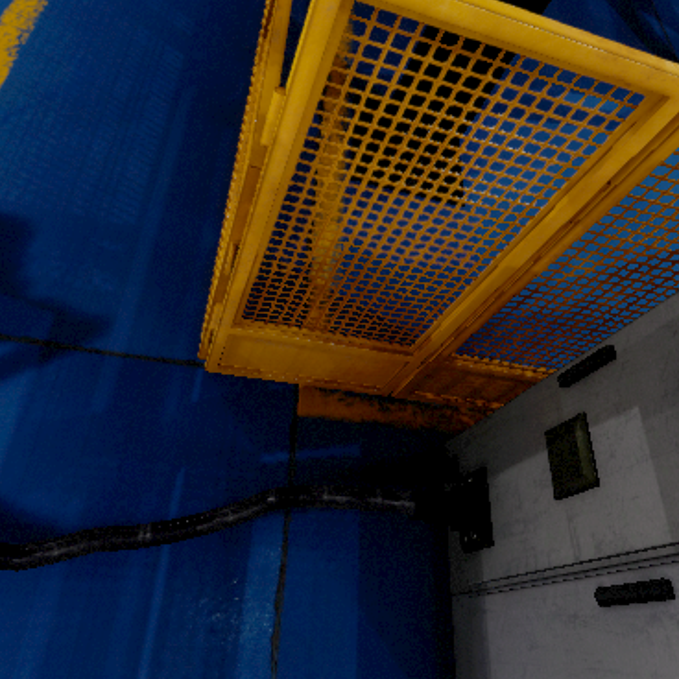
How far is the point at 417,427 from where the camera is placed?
326 cm

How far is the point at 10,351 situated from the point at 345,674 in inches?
80.0

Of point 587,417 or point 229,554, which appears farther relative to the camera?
point 229,554

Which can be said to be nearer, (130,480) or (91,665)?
(91,665)

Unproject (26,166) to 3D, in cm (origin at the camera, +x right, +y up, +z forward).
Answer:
(-170, 96, 322)

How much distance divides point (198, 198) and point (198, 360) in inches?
40.0

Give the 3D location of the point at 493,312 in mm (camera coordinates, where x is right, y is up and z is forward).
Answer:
(635, 122, 2393)

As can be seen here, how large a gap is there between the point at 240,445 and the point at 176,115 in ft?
6.97

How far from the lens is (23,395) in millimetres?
2771

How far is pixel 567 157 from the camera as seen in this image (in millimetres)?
4654

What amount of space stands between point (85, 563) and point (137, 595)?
9.5 inches

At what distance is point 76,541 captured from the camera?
8.40 feet

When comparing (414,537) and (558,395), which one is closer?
(558,395)

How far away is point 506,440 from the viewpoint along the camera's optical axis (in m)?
2.59

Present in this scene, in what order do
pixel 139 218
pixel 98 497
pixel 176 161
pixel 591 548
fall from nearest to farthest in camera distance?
pixel 591 548 → pixel 98 497 → pixel 139 218 → pixel 176 161

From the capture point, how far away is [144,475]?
2.79 metres

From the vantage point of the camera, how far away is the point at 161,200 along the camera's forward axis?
11.1 feet

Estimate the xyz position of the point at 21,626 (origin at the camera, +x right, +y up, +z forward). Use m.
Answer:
(-1.17, -1.03, 2.47)

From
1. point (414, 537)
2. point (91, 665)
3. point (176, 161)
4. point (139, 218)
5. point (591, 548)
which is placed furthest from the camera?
point (176, 161)

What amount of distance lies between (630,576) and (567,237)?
1.04 m

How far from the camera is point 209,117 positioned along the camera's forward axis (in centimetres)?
373

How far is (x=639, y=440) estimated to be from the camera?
72.2 inches

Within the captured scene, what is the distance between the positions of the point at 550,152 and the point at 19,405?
13.4 feet
